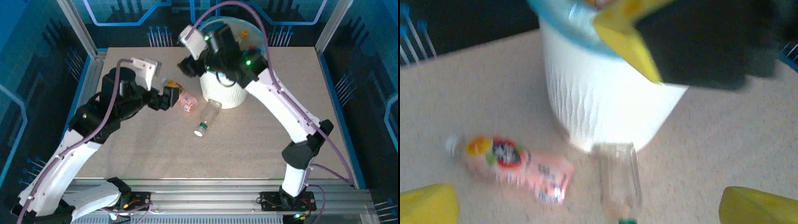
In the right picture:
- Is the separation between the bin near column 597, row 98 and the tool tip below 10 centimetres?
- no
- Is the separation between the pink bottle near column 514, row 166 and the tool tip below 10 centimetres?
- no
